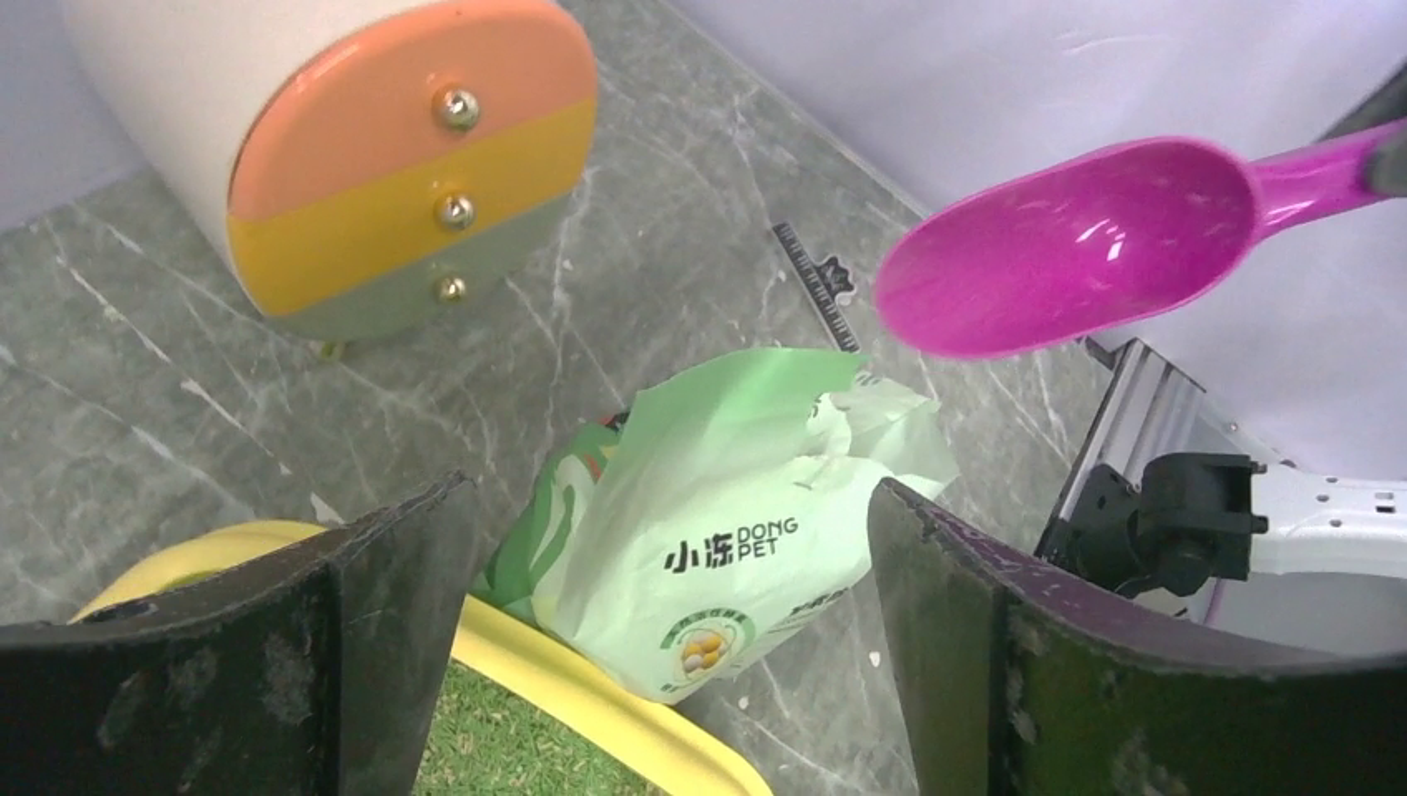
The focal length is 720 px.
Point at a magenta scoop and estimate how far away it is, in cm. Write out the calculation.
Pixel: (1092, 244)
Edges: (1120, 145), (1169, 309)
Span in pixels = sqrt((1169 - 1120)^2 + (309 - 145)^2) = 171 px
Physical span ≈ 5.6 cm
Depth = focal length * physical span / span in pixels = 720 * 5.6 / 171 = 23.6 cm
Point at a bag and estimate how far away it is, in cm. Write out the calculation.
Pixel: (686, 546)
Edges: (571, 645), (860, 371)
Span in pixels = sqrt((860 - 571)^2 + (645 - 371)^2) = 398 px
Physical span ≈ 15.5 cm
Depth = focal length * physical span / span in pixels = 720 * 15.5 / 398 = 28.0 cm
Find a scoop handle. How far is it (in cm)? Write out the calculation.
Pixel: (1311, 181)
Edges: (1322, 143), (1342, 211)
Span in pixels = sqrt((1342 - 1322)^2 + (211 - 143)^2) = 71 px
Physical span ≈ 2.3 cm
Depth = focal length * physical span / span in pixels = 720 * 2.3 / 71 = 23.3 cm
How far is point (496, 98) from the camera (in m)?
0.380
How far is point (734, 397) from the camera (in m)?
0.264
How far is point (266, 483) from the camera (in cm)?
44.5
